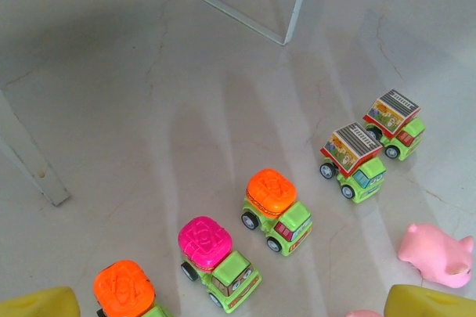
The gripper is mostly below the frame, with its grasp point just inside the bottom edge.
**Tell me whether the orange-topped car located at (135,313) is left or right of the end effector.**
Left.

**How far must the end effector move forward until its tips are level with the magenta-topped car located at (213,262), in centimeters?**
6.3 centimeters.

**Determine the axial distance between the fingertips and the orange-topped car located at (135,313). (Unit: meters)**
0.036 meters.

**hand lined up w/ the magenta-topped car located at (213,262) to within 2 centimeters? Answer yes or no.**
No.

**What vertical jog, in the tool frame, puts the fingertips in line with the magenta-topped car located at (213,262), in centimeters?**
Down by 3.6 centimeters.

